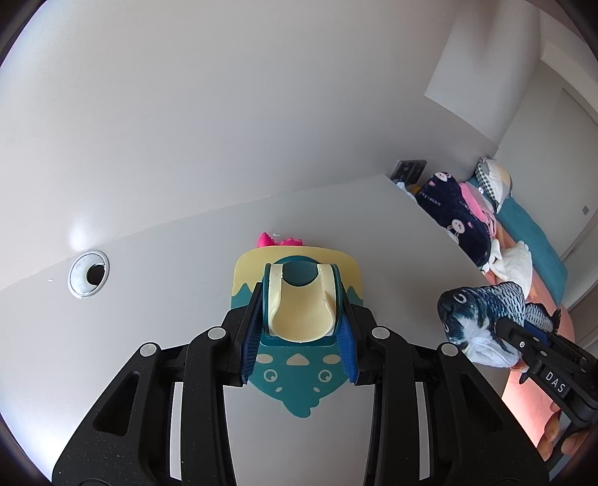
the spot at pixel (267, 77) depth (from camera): 206 mm
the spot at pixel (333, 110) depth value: 290 mm
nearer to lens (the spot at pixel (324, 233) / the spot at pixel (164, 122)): The spot at pixel (164, 122)
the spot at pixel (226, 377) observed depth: 64 mm
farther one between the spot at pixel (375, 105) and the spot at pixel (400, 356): The spot at pixel (375, 105)
